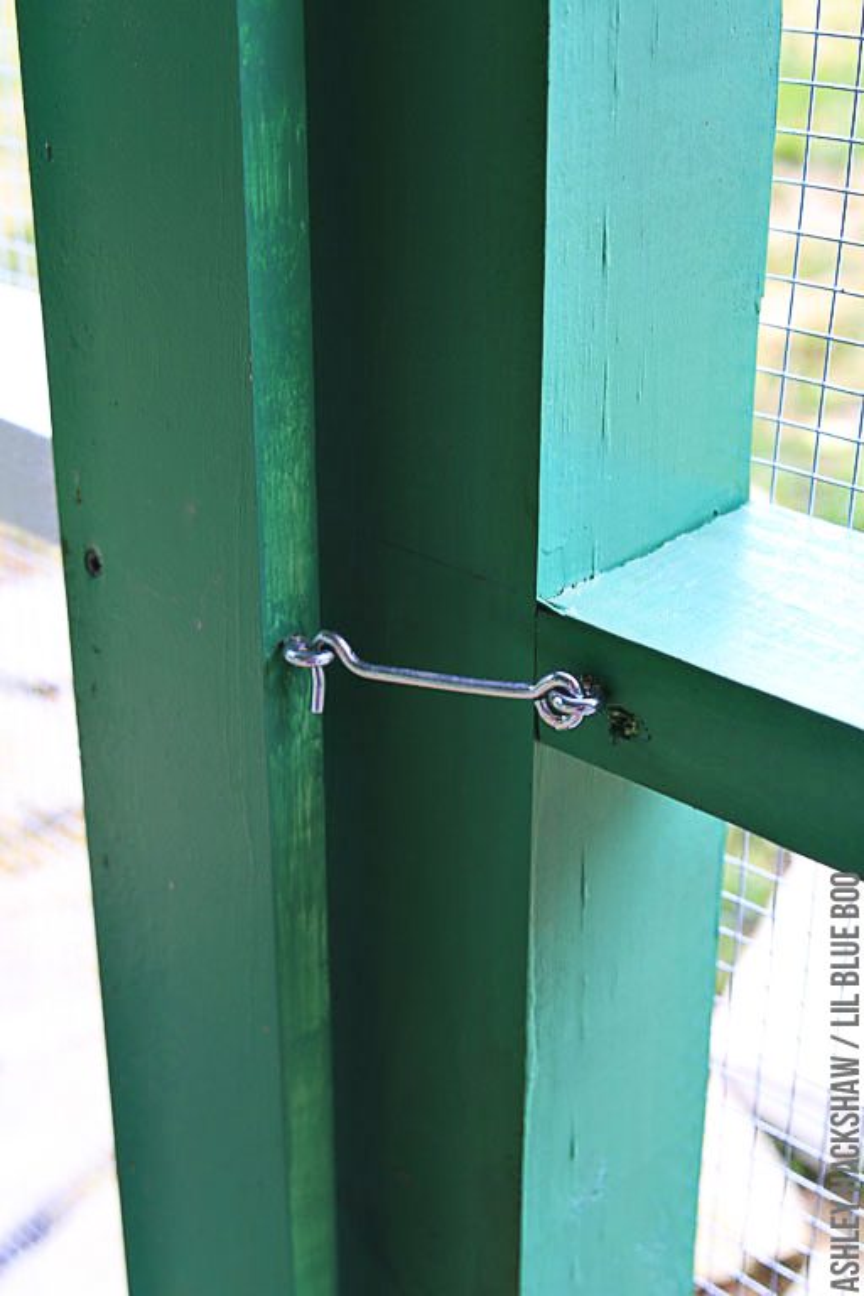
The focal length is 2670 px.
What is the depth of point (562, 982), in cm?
83.2
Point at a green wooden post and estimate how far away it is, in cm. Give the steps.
Location: (439, 608)
Opposite edges: (429, 10), (429, 1286)
Size in pixels = 1286 - 10 = 1276 px
Real size ≈ 38.6 cm
Depth = focal length · real size / size in pixels = 2670 · 38.6 / 1276 = 80.8 cm
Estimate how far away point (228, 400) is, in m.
0.781
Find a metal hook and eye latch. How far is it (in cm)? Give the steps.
Location: (545, 694)
Opposite edges: (282, 653), (599, 704)
Size in pixels = √((599 - 282)² + (704 - 653)²) = 321 px
Real size ≈ 9.2 cm
Depth = focal length · real size / size in pixels = 2670 · 9.2 / 321 = 76.5 cm
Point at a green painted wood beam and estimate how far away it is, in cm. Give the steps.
Location: (615, 1033)
Opposite edges: (610, 1291), (620, 780)
Size in pixels = √((620 - 610)² + (1291 - 780)²) = 511 px
Real size ≈ 16.5 cm
Depth = focal length · real size / size in pixels = 2670 · 16.5 / 511 = 86.2 cm
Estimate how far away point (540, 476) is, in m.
0.755
